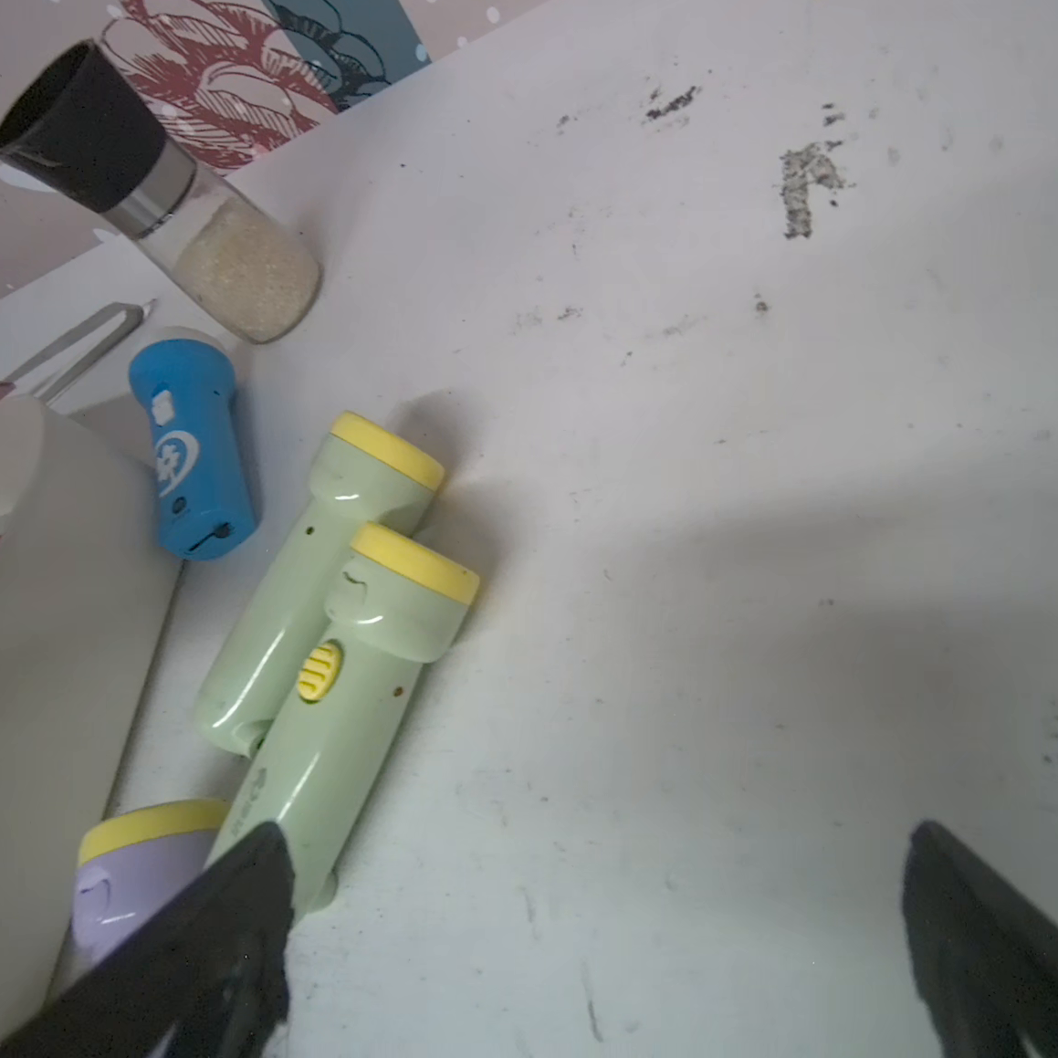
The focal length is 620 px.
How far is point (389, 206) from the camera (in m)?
0.36
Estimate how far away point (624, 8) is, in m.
0.35
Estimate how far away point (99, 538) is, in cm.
26.3
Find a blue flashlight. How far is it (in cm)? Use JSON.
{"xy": [179, 375], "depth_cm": 31.2}
